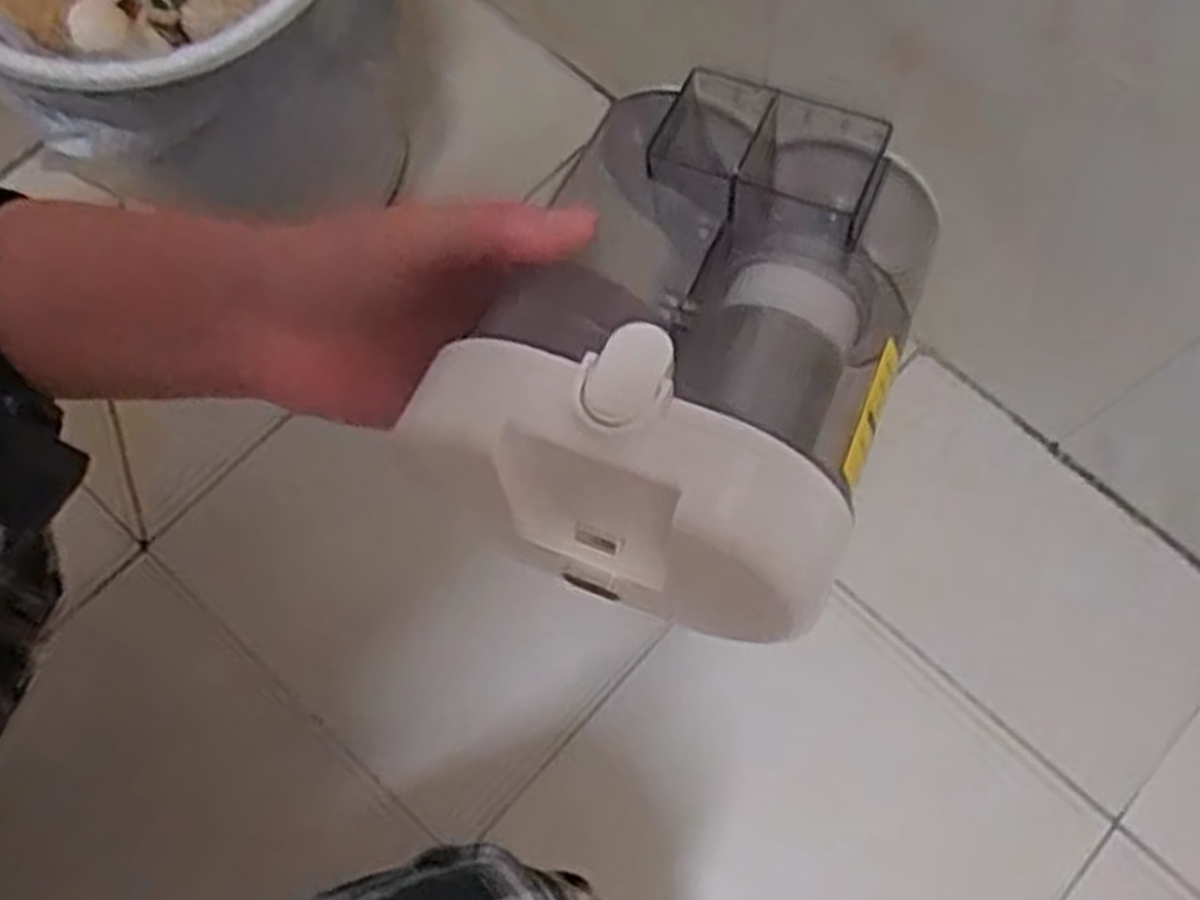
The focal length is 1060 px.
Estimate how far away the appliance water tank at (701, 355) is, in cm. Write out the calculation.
Endpoints: (768, 85), (596, 597)
Real size ≈ 15.4 cm
Size in the image = √((768 − 596)² + (597 − 85)²) = 540 px
Depth = focal length × real size / size in the image = 1060 × 15.4 / 540 = 30.2 cm
